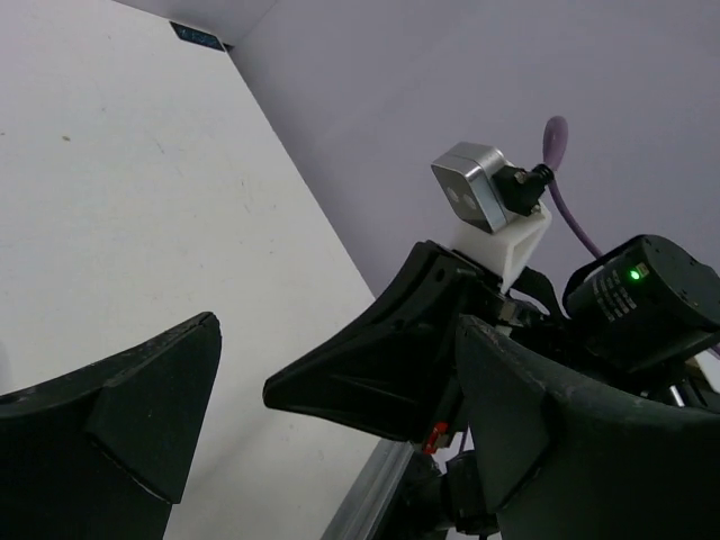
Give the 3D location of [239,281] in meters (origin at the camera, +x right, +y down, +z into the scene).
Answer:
(-0.136, 0.009, 0.534)

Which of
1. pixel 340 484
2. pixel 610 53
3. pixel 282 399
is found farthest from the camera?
pixel 610 53

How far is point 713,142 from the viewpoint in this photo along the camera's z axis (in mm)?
577

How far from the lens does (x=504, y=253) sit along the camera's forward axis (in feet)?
0.733

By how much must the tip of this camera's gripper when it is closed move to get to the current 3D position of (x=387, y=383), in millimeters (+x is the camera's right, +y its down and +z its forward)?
(24, 41, 84)

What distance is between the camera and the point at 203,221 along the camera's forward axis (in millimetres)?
533

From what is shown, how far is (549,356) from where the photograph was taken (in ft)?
0.806

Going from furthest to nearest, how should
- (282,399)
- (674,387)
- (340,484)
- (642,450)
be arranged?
(340,484)
(674,387)
(282,399)
(642,450)

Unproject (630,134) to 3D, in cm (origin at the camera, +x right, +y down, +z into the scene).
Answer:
(38.6, -19.3, 60.4)

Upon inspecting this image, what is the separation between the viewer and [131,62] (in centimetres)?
55.9

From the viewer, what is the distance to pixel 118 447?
8.6 centimetres

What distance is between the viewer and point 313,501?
47.1 centimetres

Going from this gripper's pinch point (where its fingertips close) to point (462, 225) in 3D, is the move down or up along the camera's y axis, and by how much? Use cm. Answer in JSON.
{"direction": "up", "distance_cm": 4.4}

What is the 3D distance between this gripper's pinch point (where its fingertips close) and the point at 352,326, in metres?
0.096

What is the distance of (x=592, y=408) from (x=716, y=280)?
22.5cm

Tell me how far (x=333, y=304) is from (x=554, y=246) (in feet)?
1.186

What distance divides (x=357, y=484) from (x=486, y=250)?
1.338 feet

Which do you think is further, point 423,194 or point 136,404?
point 423,194

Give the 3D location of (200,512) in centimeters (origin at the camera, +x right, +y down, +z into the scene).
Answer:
(-12.8, 20.2, 37.1)

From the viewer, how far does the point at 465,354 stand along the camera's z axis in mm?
133

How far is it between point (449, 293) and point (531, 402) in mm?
139

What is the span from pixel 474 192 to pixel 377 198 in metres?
0.585

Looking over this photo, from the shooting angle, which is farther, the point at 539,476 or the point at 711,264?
the point at 711,264

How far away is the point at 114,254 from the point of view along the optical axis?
1.367 ft

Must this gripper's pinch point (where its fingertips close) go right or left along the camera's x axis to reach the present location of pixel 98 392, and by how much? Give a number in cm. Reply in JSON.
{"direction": "left", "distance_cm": 4.1}

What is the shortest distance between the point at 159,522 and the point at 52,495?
0.141ft

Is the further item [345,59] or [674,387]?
[345,59]
